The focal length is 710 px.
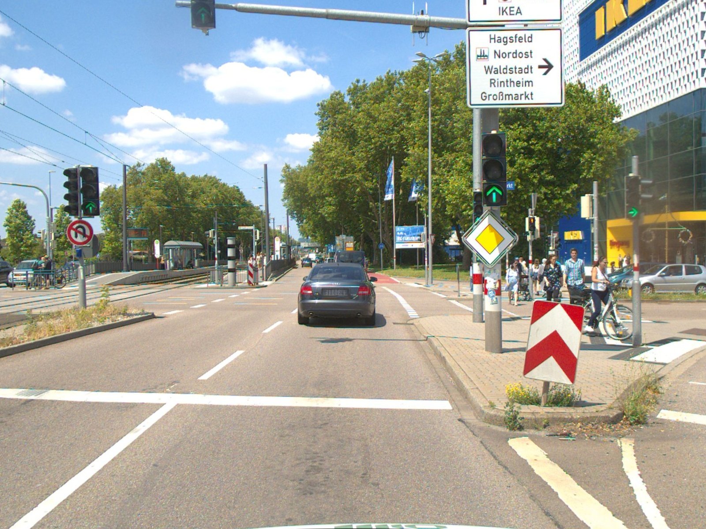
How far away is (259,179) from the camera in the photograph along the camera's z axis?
5949 cm

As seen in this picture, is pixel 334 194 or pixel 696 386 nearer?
pixel 696 386

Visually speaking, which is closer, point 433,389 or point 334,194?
point 433,389

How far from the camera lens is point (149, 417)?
694 centimetres

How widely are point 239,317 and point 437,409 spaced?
12.2 meters

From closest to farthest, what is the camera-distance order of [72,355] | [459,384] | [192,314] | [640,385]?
[640,385]
[459,384]
[72,355]
[192,314]

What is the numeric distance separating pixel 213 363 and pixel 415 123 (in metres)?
56.5

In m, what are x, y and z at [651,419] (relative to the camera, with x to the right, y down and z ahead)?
(2.92, 1.44, 6.99)

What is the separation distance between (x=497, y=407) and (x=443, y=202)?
57060 mm

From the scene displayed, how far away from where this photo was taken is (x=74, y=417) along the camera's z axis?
696 cm

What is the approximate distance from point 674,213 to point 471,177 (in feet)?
70.0

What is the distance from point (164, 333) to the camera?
1458 centimetres

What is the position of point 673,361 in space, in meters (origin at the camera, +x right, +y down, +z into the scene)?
(5.26, 1.52, 11.69)

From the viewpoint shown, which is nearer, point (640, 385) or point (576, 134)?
point (640, 385)

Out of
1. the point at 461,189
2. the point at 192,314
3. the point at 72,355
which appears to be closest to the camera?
the point at 72,355

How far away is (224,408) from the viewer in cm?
741

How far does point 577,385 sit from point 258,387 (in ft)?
12.6

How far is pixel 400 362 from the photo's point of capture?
1098 centimetres

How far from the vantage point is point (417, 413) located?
737 centimetres

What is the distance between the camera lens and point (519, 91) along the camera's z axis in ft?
37.0

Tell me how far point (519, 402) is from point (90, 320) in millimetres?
11795

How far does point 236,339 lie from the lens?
13.7 meters

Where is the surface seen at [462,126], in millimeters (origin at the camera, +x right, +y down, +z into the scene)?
(8130, -9787, 52991)
